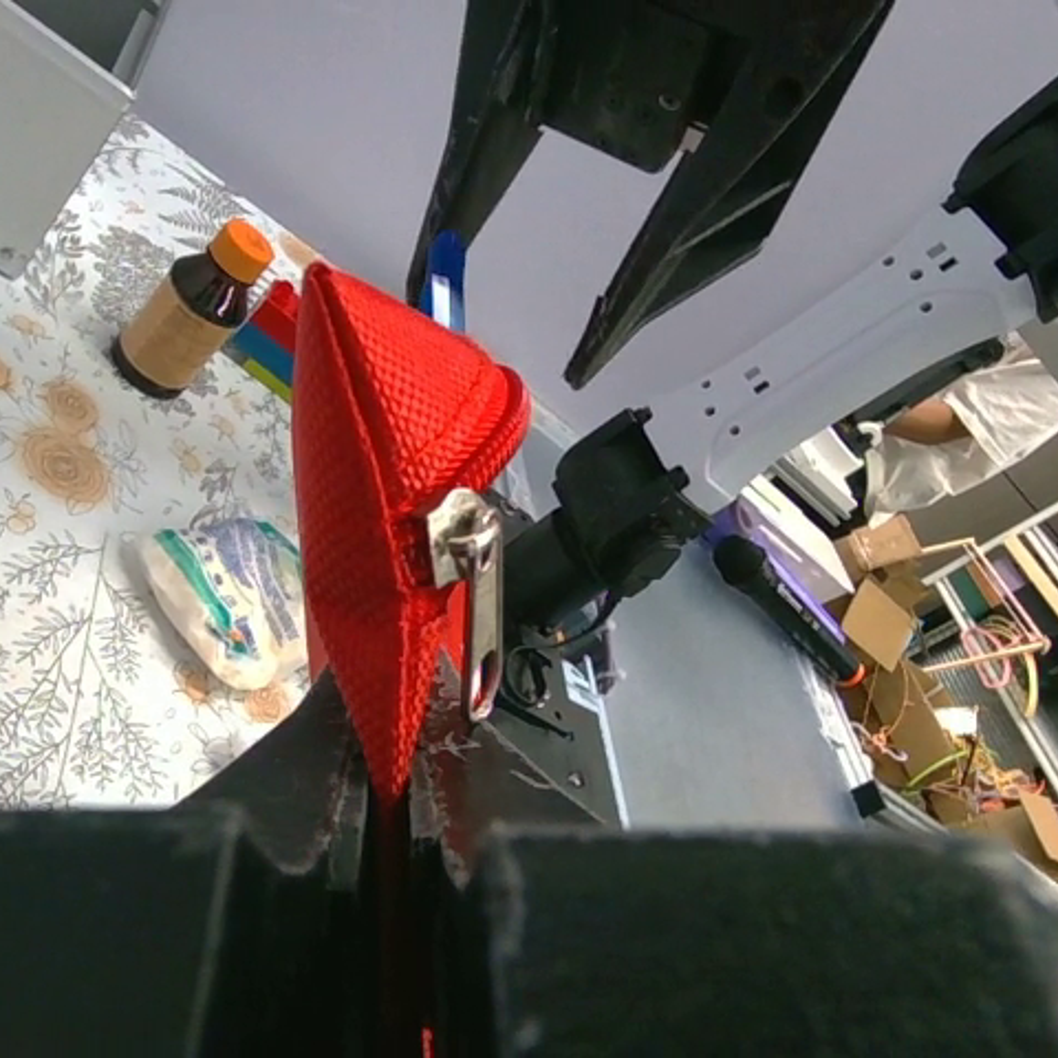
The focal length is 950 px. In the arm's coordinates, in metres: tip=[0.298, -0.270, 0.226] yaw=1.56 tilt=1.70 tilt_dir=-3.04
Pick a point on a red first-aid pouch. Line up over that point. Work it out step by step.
Red first-aid pouch: at (408, 402)
Where the gripper would land: left of the image
Gap right in the image ~ -0.035 m (as if seen from straight overhead; perspective puts the point's pixel right of the landing spot)
Gap up in the image ~ -0.017 m
Image right, in the arm's axes = (cos(yaw), sin(yaw)) = (cos(1.56), sin(1.56)) = (0.011, 1.000)
Image up, in the arm's axes = (-sin(yaw), cos(yaw)) = (-1.000, 0.011)
Move = gap right * image right + gap up * image up = -0.035 * (0.011, 1.000) + (-0.017) * (-1.000, 0.011) = (0.017, -0.035) m
Target = tip + move = (0.298, -0.270) + (0.017, -0.035) = (0.315, -0.305) m
Length of the move = sqrt(0.017**2 + (-0.035)**2) = 0.039 m
Lined up before the move (within 0.02 m)? 0.039 >= 0.02, so no
